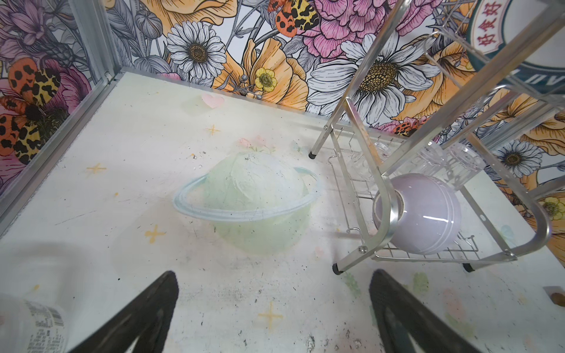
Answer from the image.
distance from camera to the surface at (432, 194)?
~26.3 centimetres

I'd like to know the distance between the surface at (336, 177) and the surface at (433, 337).
~39.4 centimetres

Is it the case that the surface at (176, 263) is closer to the camera than the surface at (330, 260)? True or false?
true

Please estimate how far the surface at (302, 191) lies from the surface at (432, 194).
~20.3 centimetres

Need depth of the surface at (100, 86) from the camera.
~43.6 centimetres

